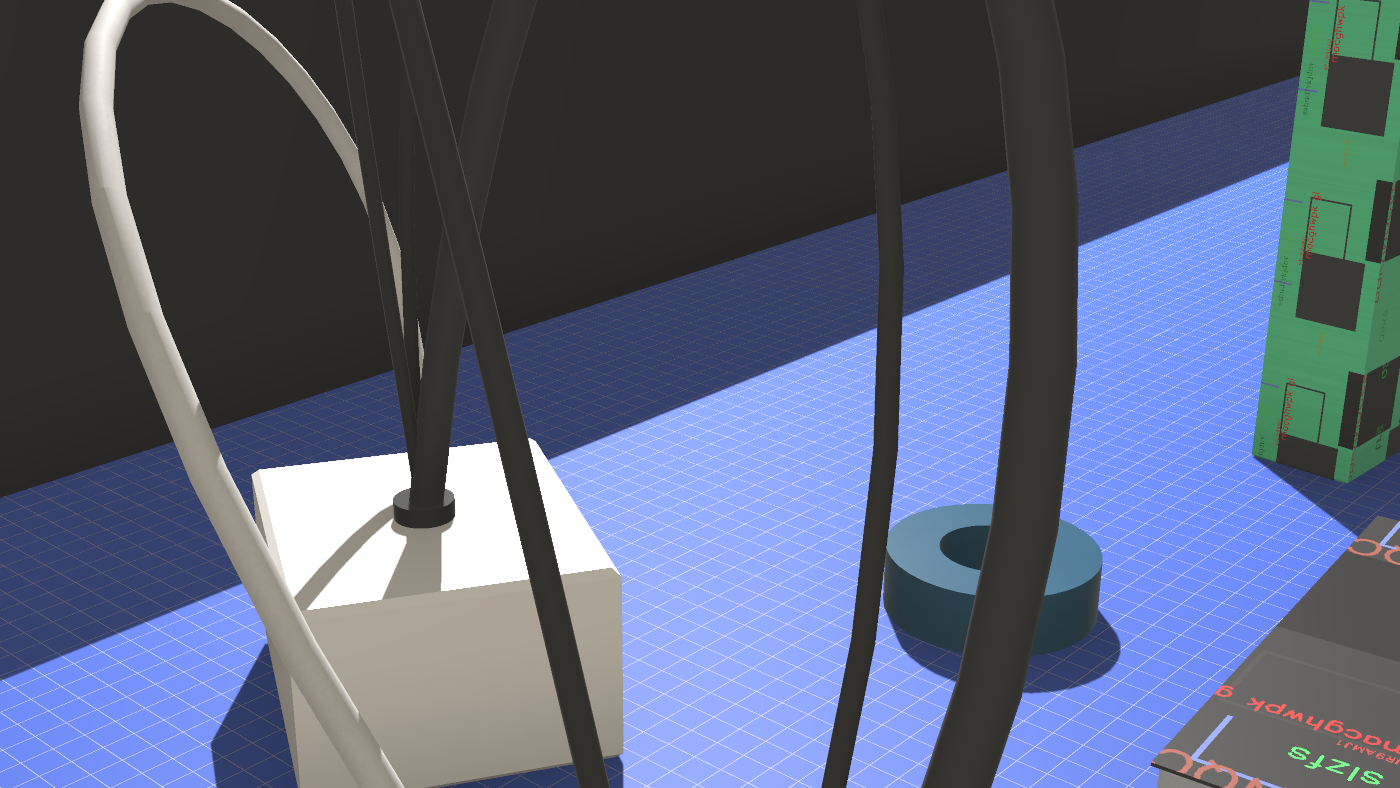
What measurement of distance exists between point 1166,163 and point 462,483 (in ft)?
2.305

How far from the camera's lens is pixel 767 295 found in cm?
81.8

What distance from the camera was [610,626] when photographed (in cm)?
43.7

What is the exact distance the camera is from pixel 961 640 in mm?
504

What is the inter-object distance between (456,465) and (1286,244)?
1.000 ft

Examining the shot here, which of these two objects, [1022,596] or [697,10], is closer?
[1022,596]

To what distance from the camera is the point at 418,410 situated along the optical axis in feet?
1.450

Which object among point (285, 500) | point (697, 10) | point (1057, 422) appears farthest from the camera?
point (697, 10)

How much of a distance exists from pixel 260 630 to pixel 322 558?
8.9 centimetres

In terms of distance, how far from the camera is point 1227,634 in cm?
51.6

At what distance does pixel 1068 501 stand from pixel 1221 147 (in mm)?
578

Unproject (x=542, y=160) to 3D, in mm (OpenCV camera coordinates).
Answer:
(-71, -105, 791)

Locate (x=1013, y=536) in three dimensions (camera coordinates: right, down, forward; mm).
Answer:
(41, 19, 231)

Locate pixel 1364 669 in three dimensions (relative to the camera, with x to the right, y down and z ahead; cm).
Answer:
(17.4, 7.2, 46.3)

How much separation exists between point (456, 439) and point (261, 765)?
219 millimetres

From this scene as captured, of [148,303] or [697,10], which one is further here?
[697,10]

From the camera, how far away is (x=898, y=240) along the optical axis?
248mm

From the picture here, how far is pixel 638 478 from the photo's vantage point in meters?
0.620

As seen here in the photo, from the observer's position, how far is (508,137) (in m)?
0.772

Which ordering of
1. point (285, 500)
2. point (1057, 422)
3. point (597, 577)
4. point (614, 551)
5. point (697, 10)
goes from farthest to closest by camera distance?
1. point (697, 10)
2. point (614, 551)
3. point (285, 500)
4. point (597, 577)
5. point (1057, 422)

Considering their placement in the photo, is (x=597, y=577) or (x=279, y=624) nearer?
(x=279, y=624)

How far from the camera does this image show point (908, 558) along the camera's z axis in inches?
20.43
